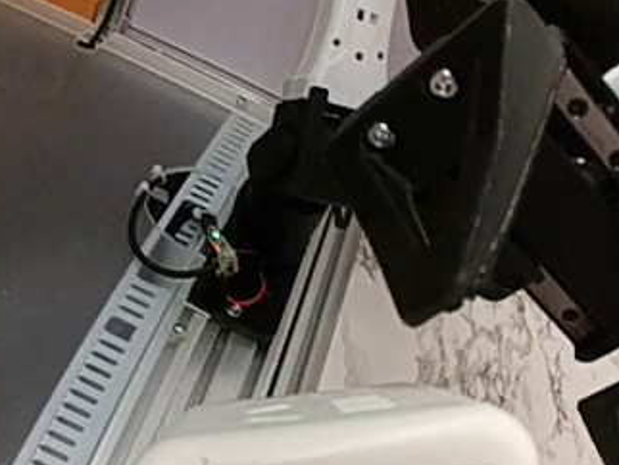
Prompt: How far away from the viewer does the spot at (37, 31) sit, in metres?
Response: I'd say 0.626 m.

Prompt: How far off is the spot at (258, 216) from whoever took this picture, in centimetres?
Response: 50.1 cm from the camera.

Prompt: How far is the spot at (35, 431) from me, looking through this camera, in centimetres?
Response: Depth: 36.0 cm.

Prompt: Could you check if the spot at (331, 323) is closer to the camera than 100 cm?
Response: yep

